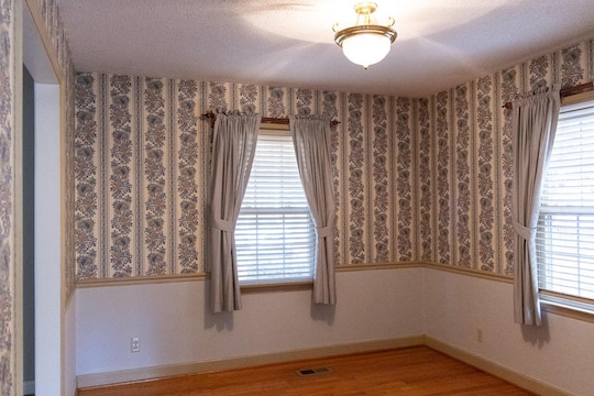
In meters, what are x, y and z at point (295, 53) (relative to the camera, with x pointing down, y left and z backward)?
(-1.09, 0.01, -3.48)

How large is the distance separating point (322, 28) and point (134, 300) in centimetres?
268

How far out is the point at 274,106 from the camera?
14.5 feet

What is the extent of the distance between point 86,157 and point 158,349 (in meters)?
1.76

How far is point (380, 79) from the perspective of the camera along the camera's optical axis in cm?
426

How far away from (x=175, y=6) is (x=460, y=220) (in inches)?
128

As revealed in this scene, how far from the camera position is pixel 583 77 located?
10.9 feet

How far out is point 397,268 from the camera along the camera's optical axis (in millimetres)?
4926

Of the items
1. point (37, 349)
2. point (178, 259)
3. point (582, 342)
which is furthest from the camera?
point (178, 259)

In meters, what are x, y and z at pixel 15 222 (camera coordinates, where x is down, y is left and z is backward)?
(0.07, 0.83, -1.33)

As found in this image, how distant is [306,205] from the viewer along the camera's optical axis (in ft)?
14.8

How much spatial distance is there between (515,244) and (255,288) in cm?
224

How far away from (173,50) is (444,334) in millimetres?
3672

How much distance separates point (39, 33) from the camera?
1.80 metres

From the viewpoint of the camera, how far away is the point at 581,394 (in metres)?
3.37

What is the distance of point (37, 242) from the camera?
249cm

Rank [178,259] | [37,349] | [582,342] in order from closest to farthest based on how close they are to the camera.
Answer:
[37,349]
[582,342]
[178,259]

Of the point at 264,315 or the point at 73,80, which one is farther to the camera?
the point at 264,315

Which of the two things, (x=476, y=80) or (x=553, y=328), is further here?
(x=476, y=80)

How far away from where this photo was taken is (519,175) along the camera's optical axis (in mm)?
3757

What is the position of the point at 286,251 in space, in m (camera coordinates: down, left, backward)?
(0.51, 0.10, -4.45)

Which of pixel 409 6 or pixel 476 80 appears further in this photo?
pixel 476 80

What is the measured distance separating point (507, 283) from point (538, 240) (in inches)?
18.8
